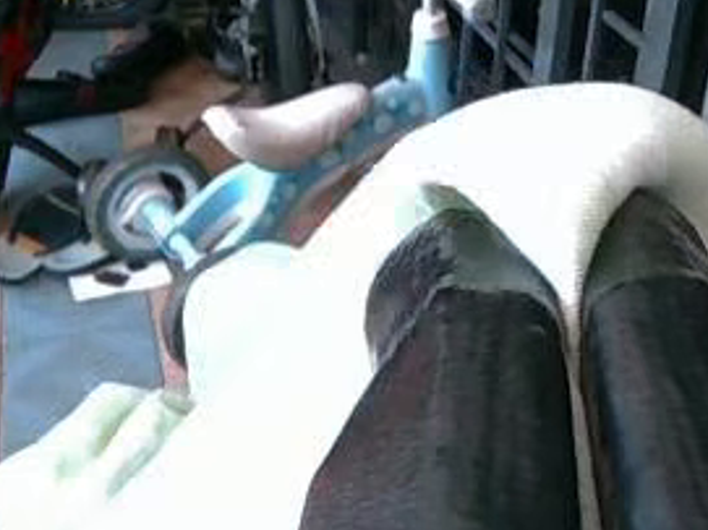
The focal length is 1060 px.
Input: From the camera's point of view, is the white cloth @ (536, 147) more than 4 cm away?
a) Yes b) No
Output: a
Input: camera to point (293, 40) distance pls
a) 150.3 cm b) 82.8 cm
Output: a
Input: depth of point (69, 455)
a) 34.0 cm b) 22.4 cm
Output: a
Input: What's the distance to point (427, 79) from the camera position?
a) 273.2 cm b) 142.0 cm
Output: b
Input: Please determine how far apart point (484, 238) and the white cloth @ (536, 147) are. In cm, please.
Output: 1.5 cm.
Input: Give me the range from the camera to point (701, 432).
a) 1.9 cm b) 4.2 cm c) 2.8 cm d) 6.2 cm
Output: d
